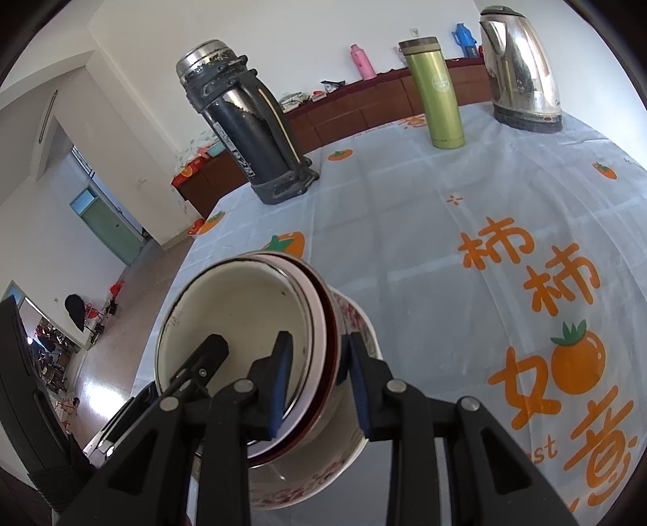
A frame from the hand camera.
How far is point x=144, y=142 from where the picture was taken in feet?
=> 7 ft.
How far is point x=273, y=75 from where the picture was taken in feet?
=> 6 ft.
How far is point x=217, y=184 from where the picture was taken in feet?
=> 7 ft.
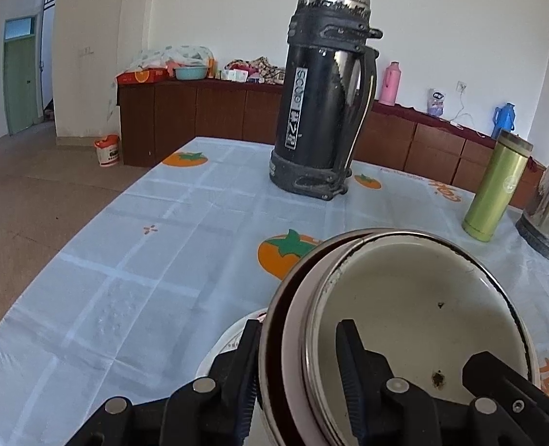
How far is point x=220, y=282 from where the picture was taken in feet?
=> 1 ft.
How far is point x=476, y=179 from where the picture was taken in feet?
=> 6 ft.
How far is point x=393, y=163 from where the picture was taken in feet?
=> 7 ft.
